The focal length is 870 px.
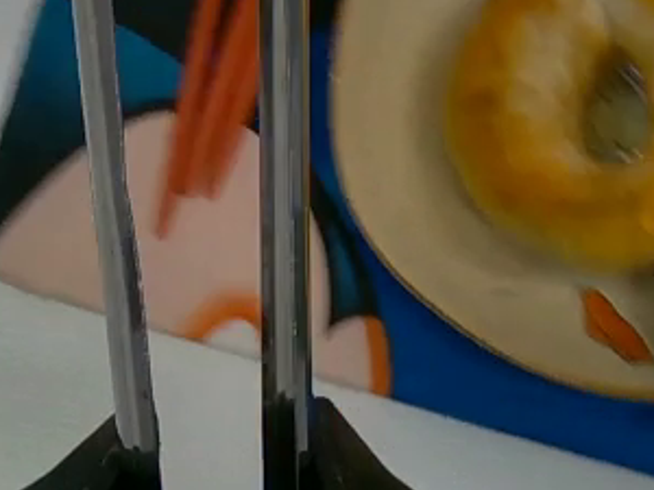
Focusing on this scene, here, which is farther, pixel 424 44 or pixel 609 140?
pixel 424 44

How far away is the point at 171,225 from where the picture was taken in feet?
0.899

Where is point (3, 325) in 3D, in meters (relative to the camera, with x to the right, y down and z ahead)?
(-0.105, 0.026, 0.270)

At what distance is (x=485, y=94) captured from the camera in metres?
0.246

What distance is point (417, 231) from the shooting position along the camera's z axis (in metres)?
0.266

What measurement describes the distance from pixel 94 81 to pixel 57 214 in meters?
0.044

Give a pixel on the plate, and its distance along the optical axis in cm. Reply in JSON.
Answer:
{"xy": [397, 151], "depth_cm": 26.6}

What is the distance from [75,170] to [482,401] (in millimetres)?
150

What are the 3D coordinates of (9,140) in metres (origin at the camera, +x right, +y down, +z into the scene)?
(-0.101, -0.033, 0.270)

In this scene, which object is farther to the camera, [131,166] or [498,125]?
[131,166]

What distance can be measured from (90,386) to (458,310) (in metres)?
0.119

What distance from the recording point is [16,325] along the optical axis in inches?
10.65

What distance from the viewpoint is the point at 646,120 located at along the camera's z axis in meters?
0.230

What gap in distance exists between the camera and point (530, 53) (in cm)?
24.4

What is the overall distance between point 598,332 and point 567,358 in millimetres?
14

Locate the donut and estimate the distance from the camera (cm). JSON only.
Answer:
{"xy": [615, 96], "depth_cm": 24.0}

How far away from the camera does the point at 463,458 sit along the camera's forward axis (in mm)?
284

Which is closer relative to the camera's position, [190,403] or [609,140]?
[609,140]

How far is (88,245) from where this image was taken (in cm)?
27.1
